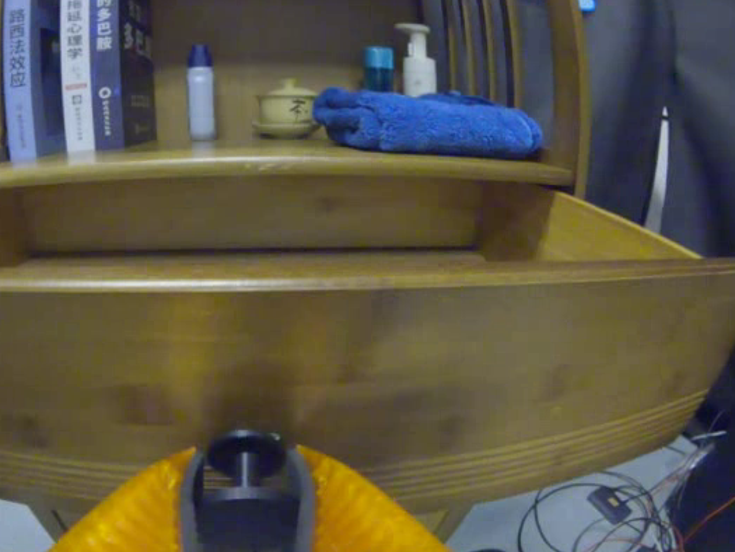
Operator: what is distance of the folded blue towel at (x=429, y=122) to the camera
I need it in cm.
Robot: 34.3cm
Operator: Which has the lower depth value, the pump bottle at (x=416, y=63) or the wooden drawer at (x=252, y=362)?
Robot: the wooden drawer
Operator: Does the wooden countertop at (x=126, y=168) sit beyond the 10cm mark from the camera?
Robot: yes
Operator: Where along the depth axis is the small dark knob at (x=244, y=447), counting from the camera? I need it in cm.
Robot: 13.6cm
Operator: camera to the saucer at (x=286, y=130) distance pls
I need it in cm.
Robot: 50.4cm
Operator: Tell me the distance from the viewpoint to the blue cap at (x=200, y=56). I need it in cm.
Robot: 46.3cm
